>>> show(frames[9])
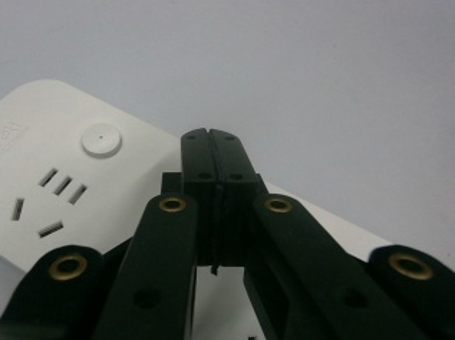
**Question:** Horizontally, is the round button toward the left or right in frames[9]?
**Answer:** Left

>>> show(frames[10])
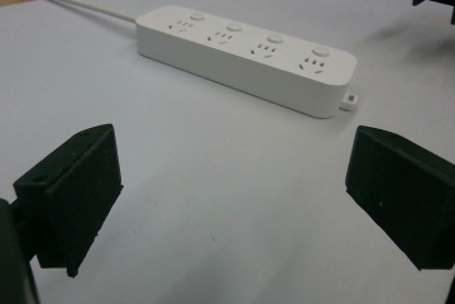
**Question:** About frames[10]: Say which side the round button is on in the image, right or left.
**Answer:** Right

